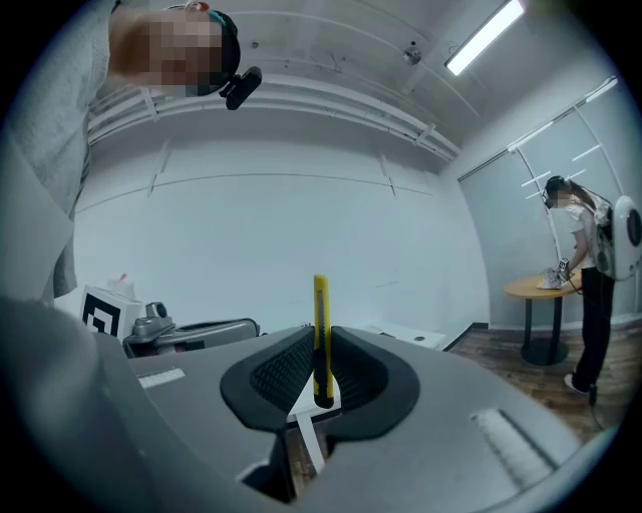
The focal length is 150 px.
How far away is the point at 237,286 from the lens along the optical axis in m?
0.948

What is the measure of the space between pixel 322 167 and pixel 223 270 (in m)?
1.265

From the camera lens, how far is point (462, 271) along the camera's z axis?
5.603 ft

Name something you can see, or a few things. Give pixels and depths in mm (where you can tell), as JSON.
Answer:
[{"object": "yellow utility knife", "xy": [319, 311], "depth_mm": 110}, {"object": "round table", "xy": [542, 294]}]

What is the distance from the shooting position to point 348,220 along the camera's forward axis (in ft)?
4.300

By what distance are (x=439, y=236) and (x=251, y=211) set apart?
2162mm

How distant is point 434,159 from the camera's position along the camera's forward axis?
2059 millimetres

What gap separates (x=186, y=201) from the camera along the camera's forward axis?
94.3 centimetres

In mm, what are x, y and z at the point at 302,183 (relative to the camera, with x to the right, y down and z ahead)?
(-181, -619, 1266)

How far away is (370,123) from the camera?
1.285 metres

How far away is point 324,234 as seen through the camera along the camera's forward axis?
121.3cm

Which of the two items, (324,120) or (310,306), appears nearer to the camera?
(310,306)

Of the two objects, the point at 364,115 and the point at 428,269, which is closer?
the point at 364,115

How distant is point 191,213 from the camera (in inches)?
37.05

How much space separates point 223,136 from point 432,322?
9.821 feet

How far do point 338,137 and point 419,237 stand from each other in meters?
1.545

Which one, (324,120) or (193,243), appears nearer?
(193,243)

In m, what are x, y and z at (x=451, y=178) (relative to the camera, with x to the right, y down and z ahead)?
(2.078, -1.202, 1.843)
